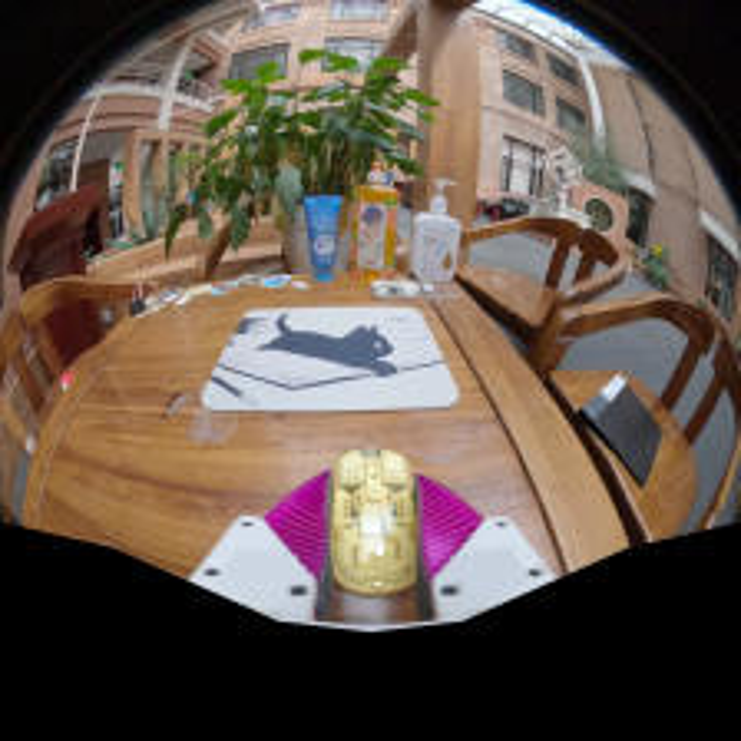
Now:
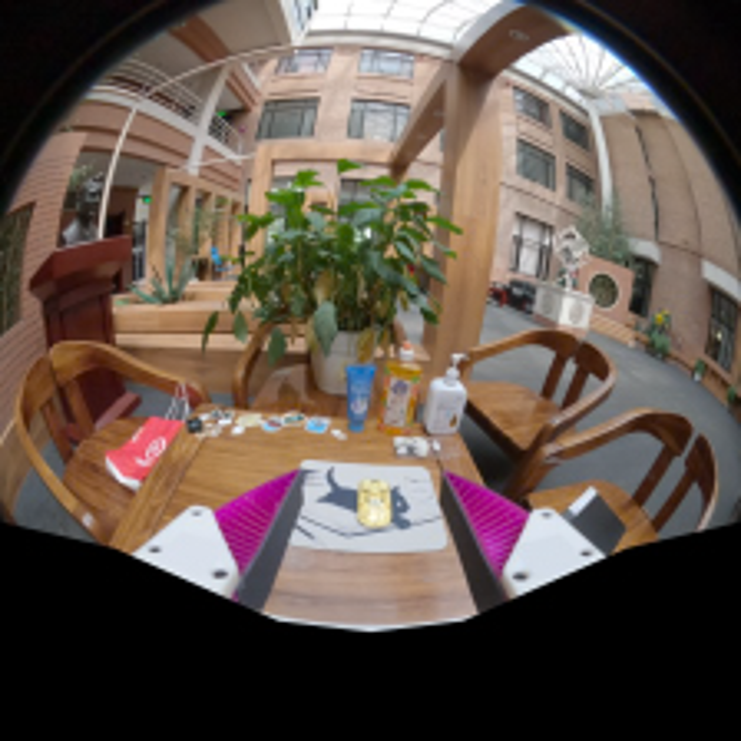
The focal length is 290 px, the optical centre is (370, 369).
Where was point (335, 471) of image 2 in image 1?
[290, 316]
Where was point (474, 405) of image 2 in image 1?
[472, 282]
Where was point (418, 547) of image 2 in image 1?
[410, 402]
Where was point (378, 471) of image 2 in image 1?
[349, 312]
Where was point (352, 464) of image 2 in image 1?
[314, 309]
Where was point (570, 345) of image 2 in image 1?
[573, 232]
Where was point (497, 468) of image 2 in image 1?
hidden
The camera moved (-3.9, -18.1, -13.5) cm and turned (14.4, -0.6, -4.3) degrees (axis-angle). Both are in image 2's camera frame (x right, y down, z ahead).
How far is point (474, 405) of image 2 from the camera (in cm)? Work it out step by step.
Same point in image 1: (472, 282)
Lens distortion: too large to triangulate
Depth ≈ 117.8 cm
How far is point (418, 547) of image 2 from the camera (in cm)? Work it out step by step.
Same point in image 1: (410, 402)
Lens distortion: too large to triangulate
Depth ≈ 39.1 cm
